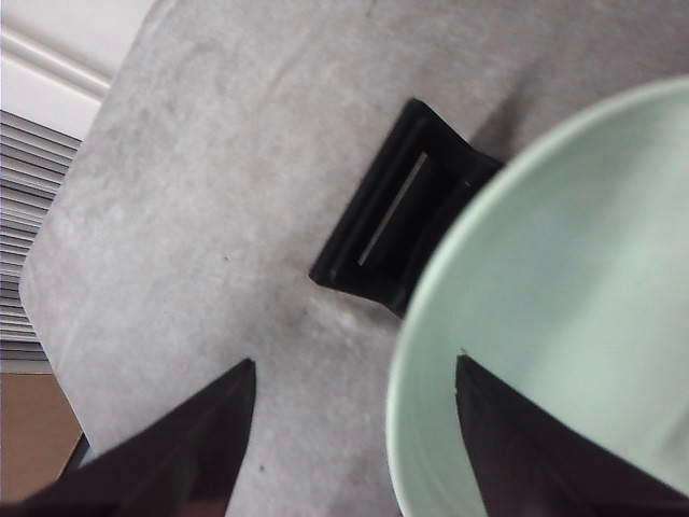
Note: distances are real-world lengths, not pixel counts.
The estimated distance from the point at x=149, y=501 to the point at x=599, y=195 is 15.3 cm.
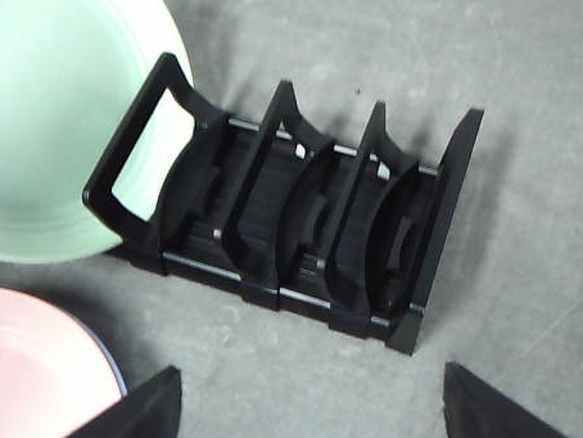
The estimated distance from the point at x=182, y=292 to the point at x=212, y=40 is 20.3 cm.
